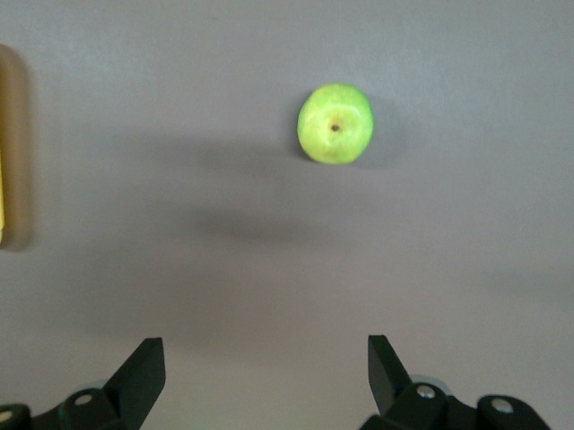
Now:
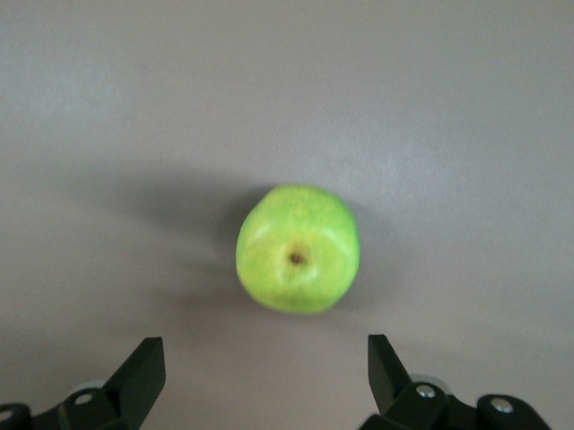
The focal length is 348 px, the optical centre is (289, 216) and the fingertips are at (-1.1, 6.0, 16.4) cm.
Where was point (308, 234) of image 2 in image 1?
[341, 110]
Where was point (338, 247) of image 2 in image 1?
[359, 116]
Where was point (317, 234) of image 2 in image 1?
[346, 109]
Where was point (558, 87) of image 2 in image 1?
out of view
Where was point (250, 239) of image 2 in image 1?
[307, 118]
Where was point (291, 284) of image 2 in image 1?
[334, 143]
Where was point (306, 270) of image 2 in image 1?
[341, 133]
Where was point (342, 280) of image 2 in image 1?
[364, 137]
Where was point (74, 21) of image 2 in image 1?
out of view
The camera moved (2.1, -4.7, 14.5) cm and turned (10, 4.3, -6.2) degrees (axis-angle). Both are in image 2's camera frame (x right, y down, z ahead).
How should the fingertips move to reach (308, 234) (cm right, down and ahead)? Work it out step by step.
In image 1: (341, 110)
Lens distortion: small
Corrected for the turn = (341, 110) rotated by (-10, -4.3, 6.2) degrees = (321, 179)
Parallax in y = 179 − 234 = -55 px
Pixels from centre = 179 − 216 = -37 px
Depth = (focal length × move down − pixels from centre × move ahead) ÷ parallax = (348 × (-4.7) − (-37) × 14.5) ÷ (-55) = (-1635.6 − (-536.5)) ÷ (-55) = -1099.1 ÷ (-55) = 20.0 cm
Right of the camera = (x − centre x) × depth ÷ focal length = (308 − 289) × 20.0 ÷ 348 = 1.1 cm
Down from the camera = (y − centre y) × depth ÷ focal length = (234 − 216) × 20.0 ÷ 348 = 1.0 cm
From the fingertips = (right, down, depth) − fingertips = (1.1, 1.0, 20.0) − (-1.1, 6.0, 16.4) = (2.2, -5.0, 3.6) cm
Is that point where the fingertips would close? no
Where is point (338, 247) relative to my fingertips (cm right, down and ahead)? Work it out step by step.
In image 1: (359, 116)
Lens distortion: small
Corrected for the turn = (359, 116) rotated by (-10, -4.3, 6.2) degrees = (337, 186)
Parallax in y = 186 − 247 = -61 px
Pixels from centre = 186 − 216 = -30 px
Depth = (focal length × move down − pixels from centre × move ahead) ÷ parallax = (348 × (-4.7) − (-30) × 14.5) ÷ (-61) = (-1635.6 − (-435)) ÷ (-61) = -1200.6 ÷ (-61) = 19.7 cm
Right of the camera = (x − centre x) × depth ÷ focal length = (338 − 289) × 19.7 ÷ 348 = 2.8 cm
Down from the camera = (y − centre y) × depth ÷ focal length = (247 − 216) × 19.7 ÷ 348 = 1.8 cm
From the fingertips = (right, down, depth) − fingertips = (2.8, 1.8, 19.7) − (-1.1, 6.0, 16.4) = (3.9, -4.2, 3.3) cm
Is that point where the fingertips would close? no
